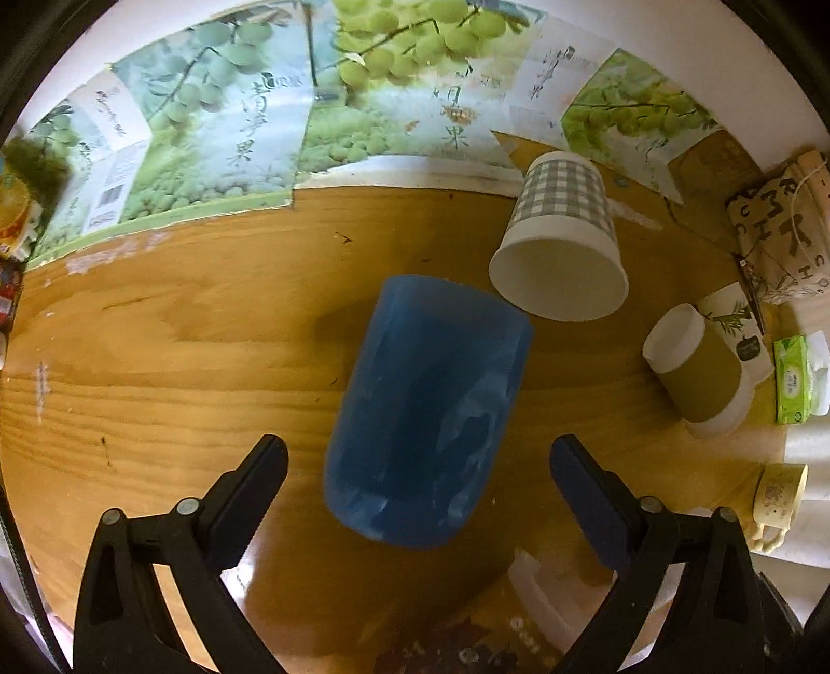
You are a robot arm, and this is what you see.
The physical width of the blue plastic cup near (436, 375) comes out to 0.06 meters.
